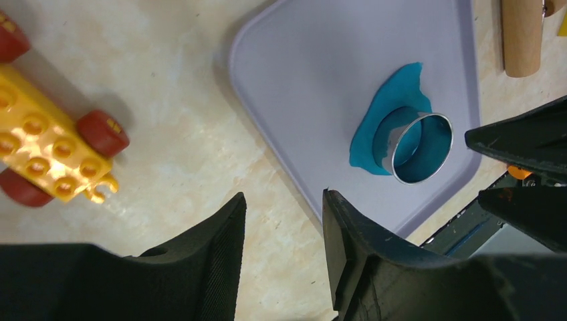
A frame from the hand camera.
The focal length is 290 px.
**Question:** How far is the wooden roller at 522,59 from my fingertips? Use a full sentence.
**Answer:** The wooden roller at 522,59 sits 324 mm from the gripper's fingertips.

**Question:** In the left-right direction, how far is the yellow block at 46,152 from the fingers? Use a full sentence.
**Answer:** The arm's lateral step to align the jaws with the yellow block at 46,152 is 123 mm to the left.

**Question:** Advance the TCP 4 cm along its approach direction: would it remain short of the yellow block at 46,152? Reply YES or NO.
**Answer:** NO

